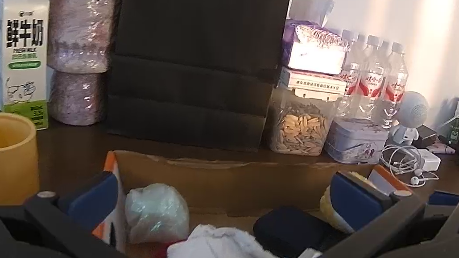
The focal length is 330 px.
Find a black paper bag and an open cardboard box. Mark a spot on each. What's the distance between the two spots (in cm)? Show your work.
Black paper bag: at (199, 44), depth ≈ 50.6 cm
Open cardboard box: at (240, 173), depth ≈ 35.8 cm
Gap in the image plane ≈ 17.0 cm
Depth gap = 50.6 - 35.8 = 14.8 cm
Total distance = √(gap in the image plane² + depth gap²) = √(17.0² + 14.8²) = 22.5 cm
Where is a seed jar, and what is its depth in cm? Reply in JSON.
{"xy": [299, 125], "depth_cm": 55.1}
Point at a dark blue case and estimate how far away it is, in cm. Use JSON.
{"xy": [290, 230], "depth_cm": 31.8}
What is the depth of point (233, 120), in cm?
53.9
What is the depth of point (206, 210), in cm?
36.2
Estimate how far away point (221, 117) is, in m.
0.54
